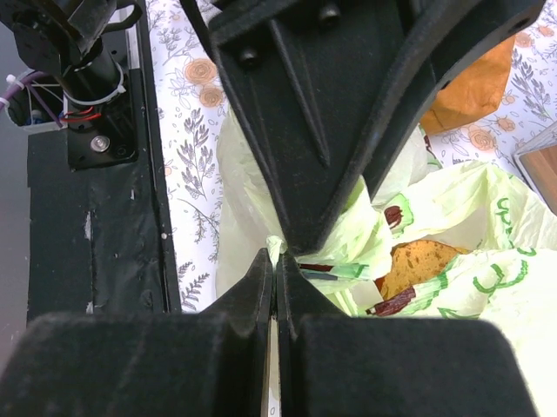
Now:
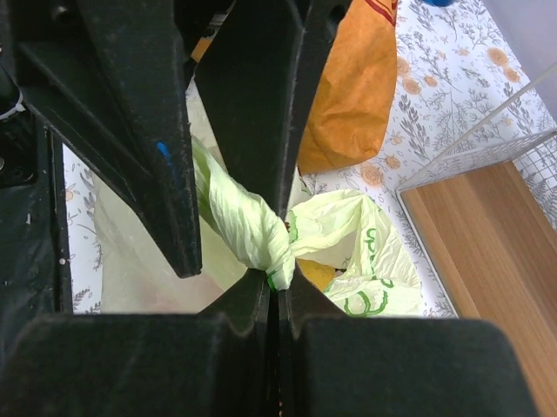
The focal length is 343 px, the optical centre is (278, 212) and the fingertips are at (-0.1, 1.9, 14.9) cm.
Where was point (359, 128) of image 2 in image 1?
[475, 80]
